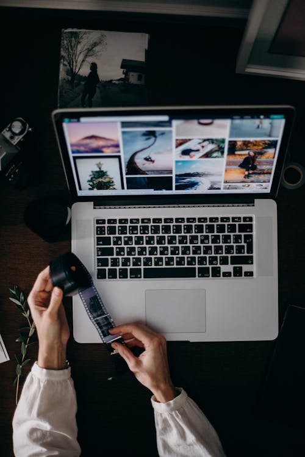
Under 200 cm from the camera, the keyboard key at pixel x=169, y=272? Yep
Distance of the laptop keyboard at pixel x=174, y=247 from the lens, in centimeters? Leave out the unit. 91.1
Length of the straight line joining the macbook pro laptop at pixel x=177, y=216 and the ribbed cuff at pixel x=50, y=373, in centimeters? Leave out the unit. 34.0
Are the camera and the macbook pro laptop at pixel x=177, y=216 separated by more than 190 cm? Nope
